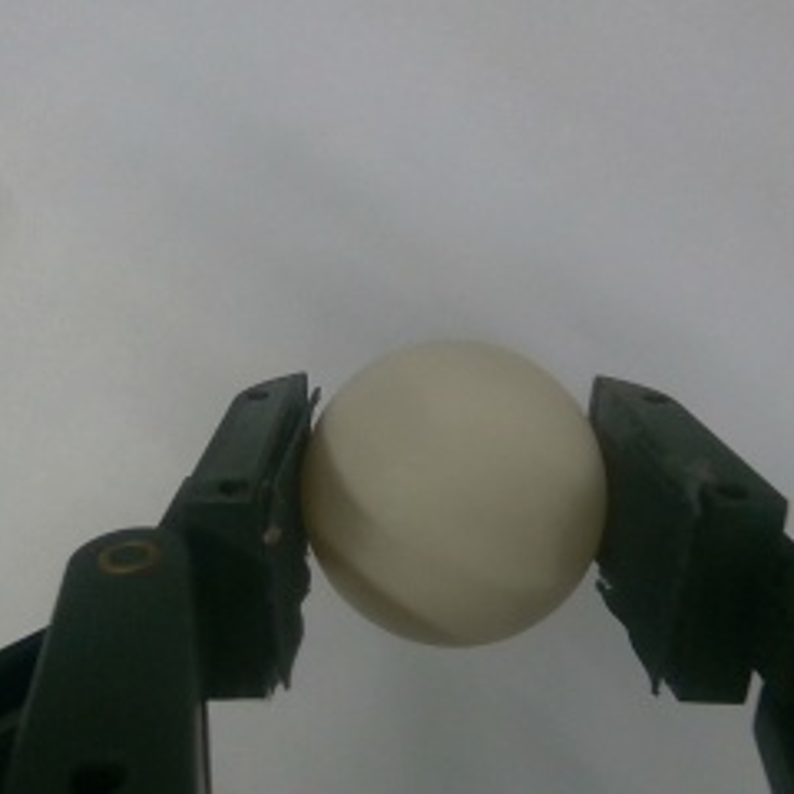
Set the gripper width for the cream ping-pong ball: how wide is it (mm)?

37 mm

the depth at the cream ping-pong ball (mm)?

85 mm

